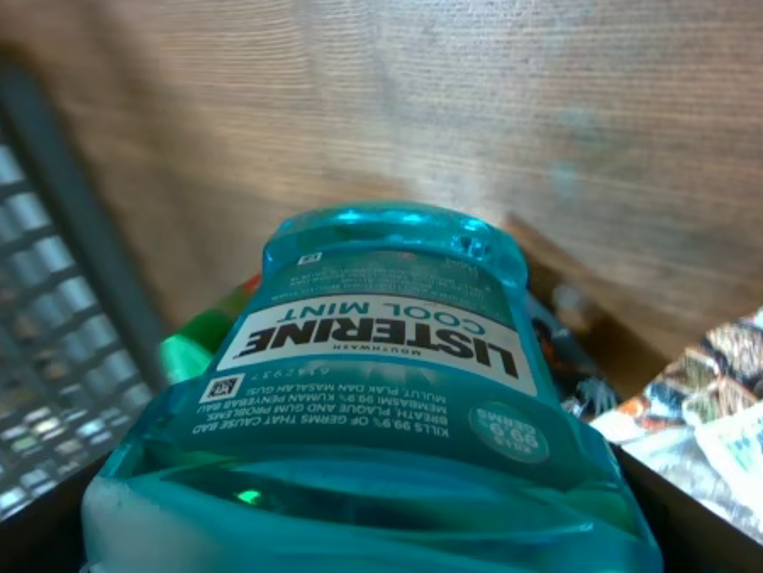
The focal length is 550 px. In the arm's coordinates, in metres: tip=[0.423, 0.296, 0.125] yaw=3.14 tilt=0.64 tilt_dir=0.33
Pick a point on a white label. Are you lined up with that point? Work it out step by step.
White label: at (385, 326)
Where the gripper would land if lowered straight down: (603, 181)
Gap right in the picture ≈ -0.002 m
Gap up in the picture ≈ 0.027 m, ignoring height (the point only appears below the landing spot because of the viewpoint)
Picture right, in the arm's axes = (cos(yaw), sin(yaw)) = (cos(3.14), sin(3.14)) = (-1.000, 0.002)
Picture up, in the arm's axes = (-sin(yaw), cos(yaw)) = (-0.002, -1.000)
Move = gap right * picture right + gap up * picture up = -0.002 * (-1.000, 0.002) + 0.027 * (-0.002, -1.000) = (0.002, -0.027) m
Goal = tip + move = (0.423, 0.296) + (0.002, -0.027) = (0.425, 0.269) m
Length of the move = sqrt(0.002^2 + (-0.027)^2) = 0.027 m
Lined up (within 0.02 m)? 0.027 >= 0.02, so no
